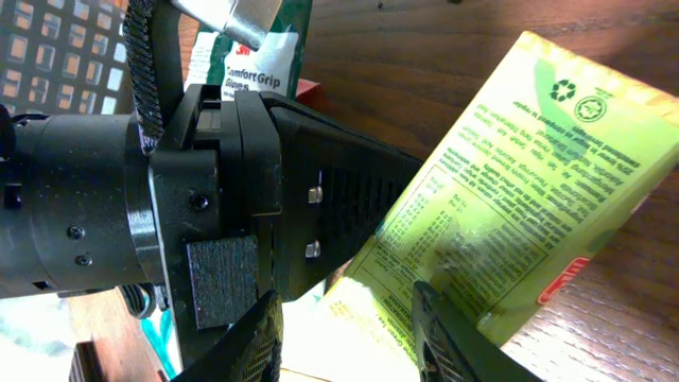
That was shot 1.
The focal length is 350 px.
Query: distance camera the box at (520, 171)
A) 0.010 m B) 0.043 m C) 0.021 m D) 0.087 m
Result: D)
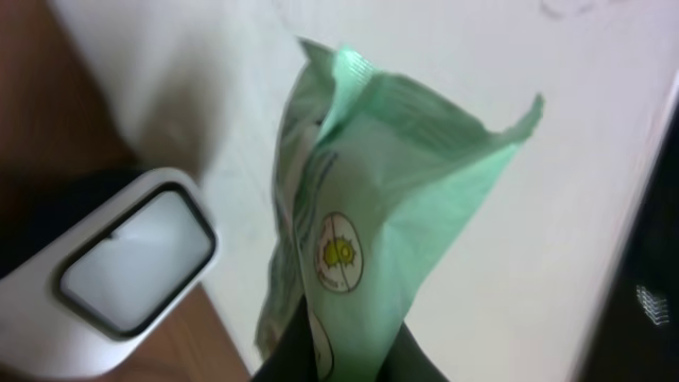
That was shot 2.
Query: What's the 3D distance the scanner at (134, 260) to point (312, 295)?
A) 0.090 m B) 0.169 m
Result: B)
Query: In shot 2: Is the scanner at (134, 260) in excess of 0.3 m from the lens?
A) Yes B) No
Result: B)
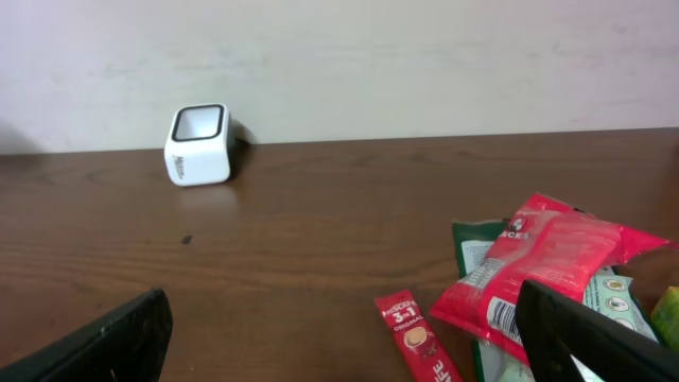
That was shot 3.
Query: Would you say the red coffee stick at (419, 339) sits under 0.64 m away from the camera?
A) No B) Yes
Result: B)
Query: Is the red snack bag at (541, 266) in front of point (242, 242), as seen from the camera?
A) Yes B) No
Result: A)
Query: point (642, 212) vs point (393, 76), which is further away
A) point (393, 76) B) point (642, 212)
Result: A)
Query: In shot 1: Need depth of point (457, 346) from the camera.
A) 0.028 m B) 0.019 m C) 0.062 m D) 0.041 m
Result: C)
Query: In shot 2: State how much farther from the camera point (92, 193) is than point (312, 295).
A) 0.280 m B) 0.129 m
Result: B)
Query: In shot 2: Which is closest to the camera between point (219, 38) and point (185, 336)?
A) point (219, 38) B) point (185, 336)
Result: A)
